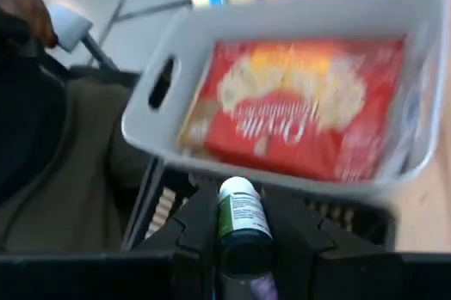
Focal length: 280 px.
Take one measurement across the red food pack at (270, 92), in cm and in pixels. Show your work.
True size ≈ 14.7 cm
Opposite edges: (205, 81), (387, 114)
Size in pixels = sqrt((387 - 205)^2 + (114 - 81)^2) = 185 px
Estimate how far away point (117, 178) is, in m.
0.64
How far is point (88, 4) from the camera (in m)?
2.25
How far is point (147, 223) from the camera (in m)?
0.20
